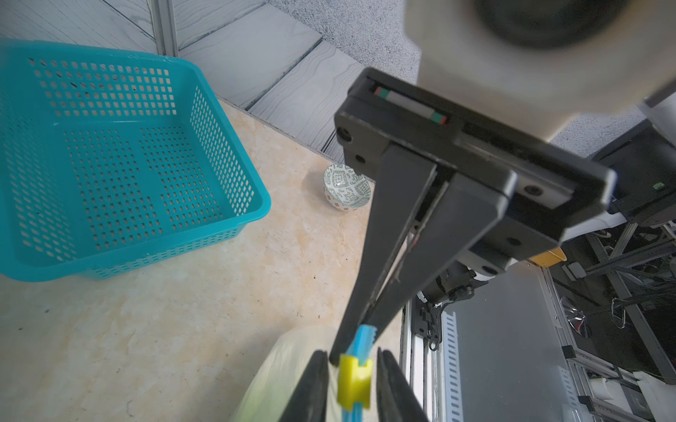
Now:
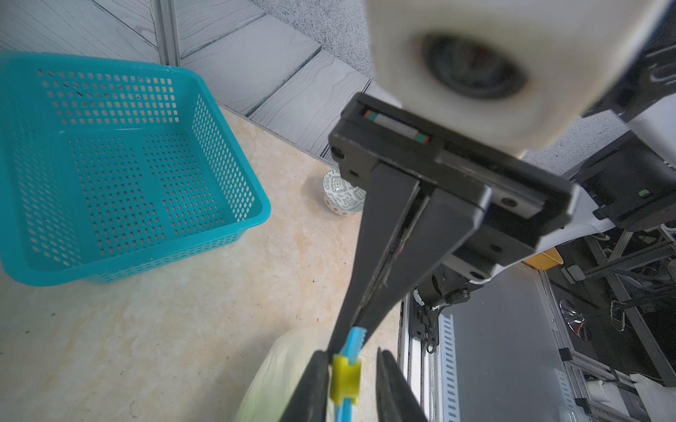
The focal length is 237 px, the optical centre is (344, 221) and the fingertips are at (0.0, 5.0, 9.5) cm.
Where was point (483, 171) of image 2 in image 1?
[505, 156]
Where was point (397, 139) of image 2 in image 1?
[411, 118]
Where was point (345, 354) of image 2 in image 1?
[353, 354]
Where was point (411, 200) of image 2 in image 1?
[427, 187]
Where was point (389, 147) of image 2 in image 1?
[403, 127]
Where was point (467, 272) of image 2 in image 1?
[479, 267]
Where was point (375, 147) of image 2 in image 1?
[386, 127]
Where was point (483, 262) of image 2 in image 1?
[497, 256]
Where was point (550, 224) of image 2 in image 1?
[579, 214]
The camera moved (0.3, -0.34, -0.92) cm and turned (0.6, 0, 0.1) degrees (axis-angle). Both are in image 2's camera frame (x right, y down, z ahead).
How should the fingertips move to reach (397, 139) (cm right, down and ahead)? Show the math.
Match in image 1: (411, 118)
Lens distortion: small
Without the rotation = (411, 118) rotated by (-0.6, 0, -0.1) degrees = (411, 121)
Disparity in y = 121 − 139 = -18 px
Pixels from centre = 121 − 221 = -100 px
Depth = (focal length × move down − pixels from centre × move ahead) ÷ disparity = (237 × (-0.34) − (-100) × (-0.92)) ÷ (-18) = (-80.58 − 92) ÷ (-18) = -172.58 ÷ (-18) = 9.6 cm
Right of the camera ≈ 2.1 cm
Down from the camera ≈ -3.1 cm
Offset = (right, down, depth) − fingertips = (2.1, -3.1, 9.6) − (0.0, 5.0, 9.5) = (2.1, -8.1, 0.1) cm
Would closing now pinch that exact spot? no
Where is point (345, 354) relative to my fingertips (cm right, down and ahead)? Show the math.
Match in image 1: (353, 354)
Lens distortion: small
Without the rotation = (353, 354) rotated by (-0.6, 0, -0.1) degrees = (353, 357)
Disparity in x = 353 − 345 = 8 px, too small to triangulate
Depth ≈ 8.8 cm
Right of the camera ≈ 0.0 cm
Down from the camera ≈ 4.6 cm
Offset = (right, down, depth) − fingertips = (0.0, 4.6, 8.8) − (0.0, 5.0, 9.5) = (0.0, -0.4, -0.7) cm
Would closing now pinch that exact spot? yes
